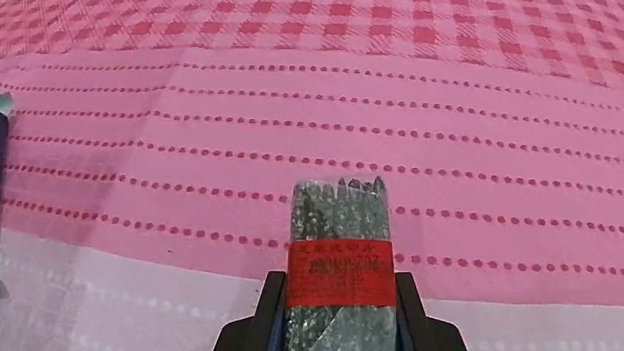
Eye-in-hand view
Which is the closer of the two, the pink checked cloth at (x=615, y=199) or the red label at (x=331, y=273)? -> the red label
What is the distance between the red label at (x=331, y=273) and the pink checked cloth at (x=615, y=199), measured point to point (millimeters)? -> 133 mm
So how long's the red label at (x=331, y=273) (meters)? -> 0.025 m
